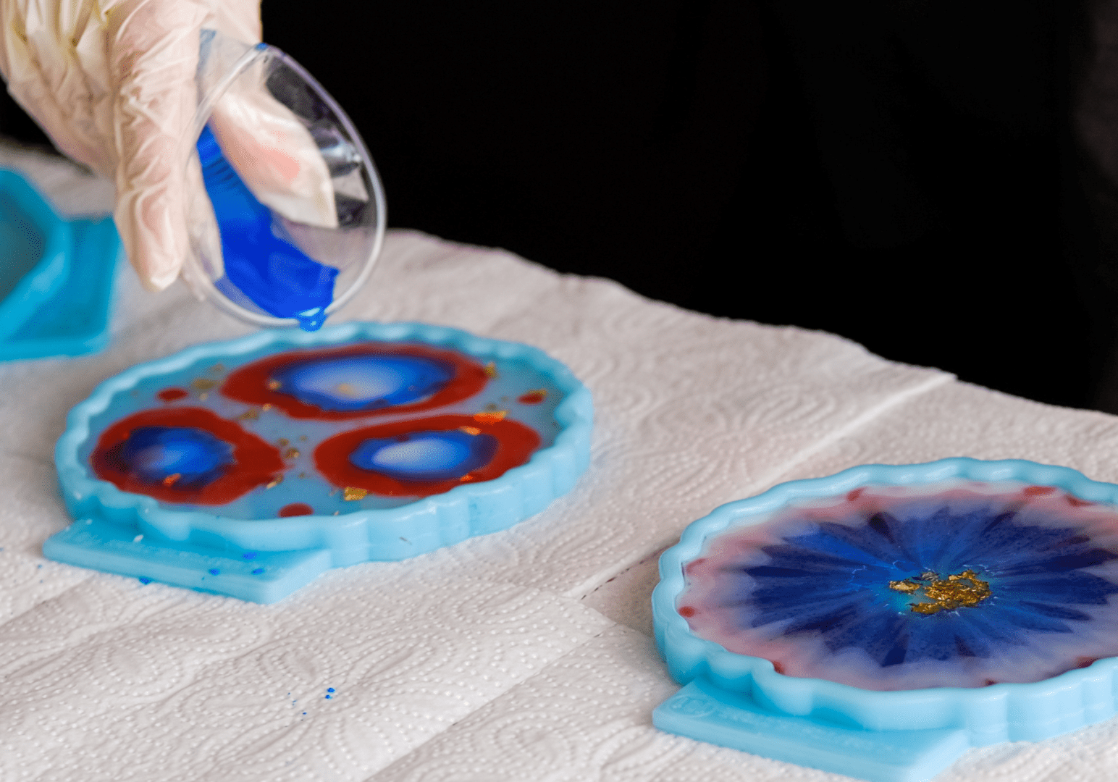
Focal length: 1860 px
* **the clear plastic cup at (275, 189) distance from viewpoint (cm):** 38.7
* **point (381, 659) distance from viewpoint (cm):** 32.7
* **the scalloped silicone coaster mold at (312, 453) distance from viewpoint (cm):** 38.4
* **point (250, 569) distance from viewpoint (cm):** 34.9
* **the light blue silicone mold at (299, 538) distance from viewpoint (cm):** 35.5
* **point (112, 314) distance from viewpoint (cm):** 47.2
